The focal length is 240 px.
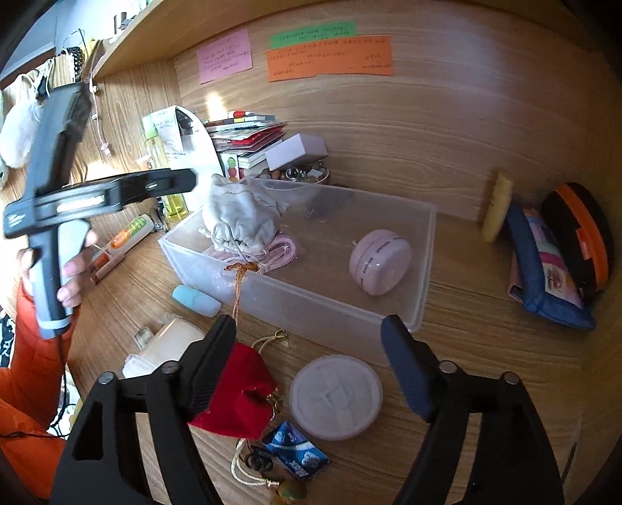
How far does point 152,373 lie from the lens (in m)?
0.063

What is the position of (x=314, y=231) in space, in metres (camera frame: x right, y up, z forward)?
(0.008, 0.037, 0.334)

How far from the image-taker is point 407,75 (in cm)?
23.9

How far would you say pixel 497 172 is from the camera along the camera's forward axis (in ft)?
0.838

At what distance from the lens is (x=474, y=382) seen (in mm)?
61

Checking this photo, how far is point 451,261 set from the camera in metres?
0.265

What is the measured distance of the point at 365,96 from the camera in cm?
28.9

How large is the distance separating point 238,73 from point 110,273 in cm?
43.6

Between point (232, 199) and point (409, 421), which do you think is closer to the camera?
point (409, 421)

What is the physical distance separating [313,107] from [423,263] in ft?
1.013

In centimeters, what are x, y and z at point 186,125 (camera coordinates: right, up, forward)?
(-19.3, 21.1, 30.2)

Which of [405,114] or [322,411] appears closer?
[322,411]

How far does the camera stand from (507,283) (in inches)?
8.77

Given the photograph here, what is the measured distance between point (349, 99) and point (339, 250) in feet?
0.763

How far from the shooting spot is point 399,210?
25.4cm

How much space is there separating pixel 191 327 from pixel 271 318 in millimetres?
74

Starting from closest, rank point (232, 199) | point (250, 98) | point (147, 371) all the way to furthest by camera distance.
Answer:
point (147, 371) < point (232, 199) < point (250, 98)

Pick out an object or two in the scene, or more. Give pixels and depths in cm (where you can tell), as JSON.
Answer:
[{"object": "red velvet drawstring pouch", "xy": [237, 392], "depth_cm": 14.3}, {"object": "clear plastic storage box", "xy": [363, 330]}]
